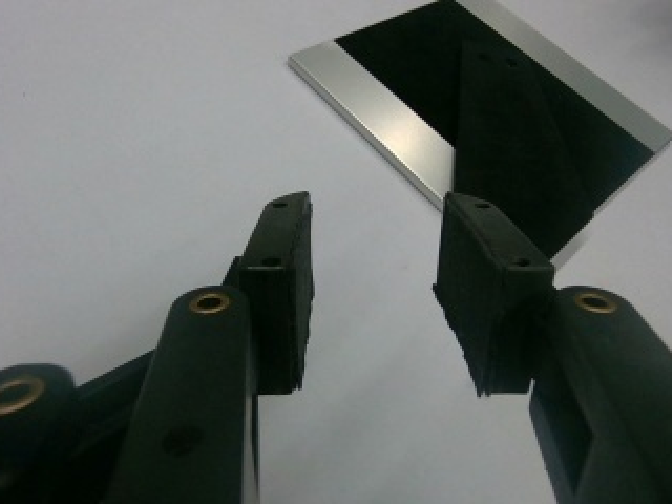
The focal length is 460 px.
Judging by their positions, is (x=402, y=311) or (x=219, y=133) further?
(x=219, y=133)

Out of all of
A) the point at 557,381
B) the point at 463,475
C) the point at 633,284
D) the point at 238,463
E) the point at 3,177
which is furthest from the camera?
the point at 633,284

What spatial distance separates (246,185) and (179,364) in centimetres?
13.8

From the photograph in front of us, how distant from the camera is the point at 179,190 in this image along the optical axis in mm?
186

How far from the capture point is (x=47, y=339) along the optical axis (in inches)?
5.76

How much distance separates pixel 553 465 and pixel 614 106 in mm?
268

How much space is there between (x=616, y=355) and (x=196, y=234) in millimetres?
149

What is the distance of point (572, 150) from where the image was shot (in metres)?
0.23

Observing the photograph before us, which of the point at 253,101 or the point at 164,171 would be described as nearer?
the point at 164,171

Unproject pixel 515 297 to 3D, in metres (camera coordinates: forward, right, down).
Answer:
(0.079, 0.032, 0.008)

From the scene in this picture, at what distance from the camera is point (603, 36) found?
1.039 feet

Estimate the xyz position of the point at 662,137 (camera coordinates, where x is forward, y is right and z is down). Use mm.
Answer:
(261, 192, -67)

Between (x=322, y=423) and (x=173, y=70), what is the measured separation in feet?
0.58

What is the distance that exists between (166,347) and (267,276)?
0.02 m

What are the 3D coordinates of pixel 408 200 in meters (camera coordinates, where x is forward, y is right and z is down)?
(0.206, 0.033, -0.023)

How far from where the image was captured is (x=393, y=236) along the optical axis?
7.62 inches

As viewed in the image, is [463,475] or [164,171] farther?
[164,171]

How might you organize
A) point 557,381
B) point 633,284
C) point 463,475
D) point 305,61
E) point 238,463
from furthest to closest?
point 305,61 → point 633,284 → point 463,475 → point 557,381 → point 238,463

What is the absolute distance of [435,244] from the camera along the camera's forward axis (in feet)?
0.64

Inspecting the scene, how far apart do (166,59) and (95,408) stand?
20.3cm

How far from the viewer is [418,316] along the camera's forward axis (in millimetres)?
175

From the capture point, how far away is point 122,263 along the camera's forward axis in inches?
6.49

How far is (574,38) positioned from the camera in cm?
30.7
